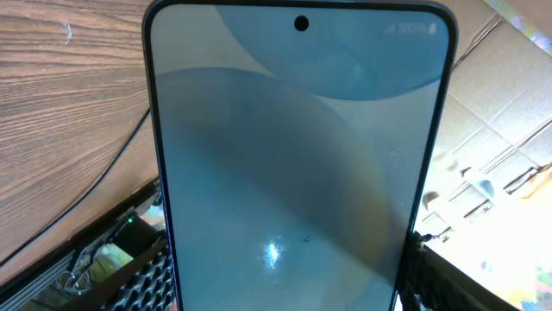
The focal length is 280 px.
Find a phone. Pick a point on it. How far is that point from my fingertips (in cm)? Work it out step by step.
Where the fingertips would meet: at (273, 255), depth ≈ 9.5 cm
Phone: at (297, 85), depth ≈ 7.3 cm
Forward = object depth - fingertip depth = 7.3 - 9.5 = -2.2 cm
Right of the fingertips ≈ 0.6 cm
Down from the fingertips ≈ -5.2 cm
Distance = √(forward² + right² + down²) = √((-2.2)² + 0.6² + (-5.2)²) = 5.7 cm
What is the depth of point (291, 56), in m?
0.070
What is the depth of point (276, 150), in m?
0.080
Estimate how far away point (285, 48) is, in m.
0.070
